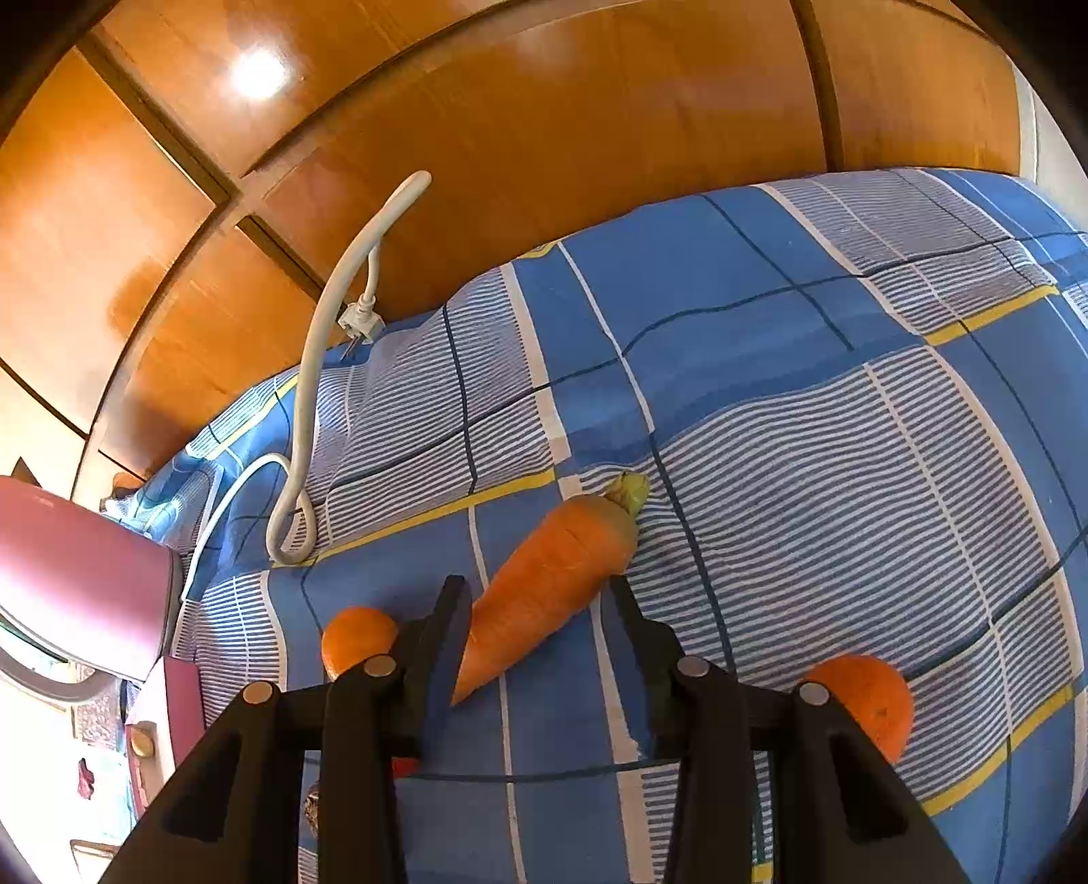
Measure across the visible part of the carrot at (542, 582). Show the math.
Real size ≈ 2.6 cm
Edges: (514, 551), (572, 615)
Size in pixels = √((572 − 514)² + (615 − 551)²) = 86 px
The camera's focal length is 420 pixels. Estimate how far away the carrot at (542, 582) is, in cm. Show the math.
Distance = focal length × real size ÷ size in pixels = 420 × 2.6 ÷ 86 = 12.7 cm
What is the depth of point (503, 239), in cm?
23.6
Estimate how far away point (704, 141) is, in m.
0.184
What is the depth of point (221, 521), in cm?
26.9
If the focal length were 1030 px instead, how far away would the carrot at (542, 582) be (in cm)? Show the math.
Distance = focal length × real size ÷ size in pixels = 1030 × 2.6 ÷ 86 = 31.1 cm
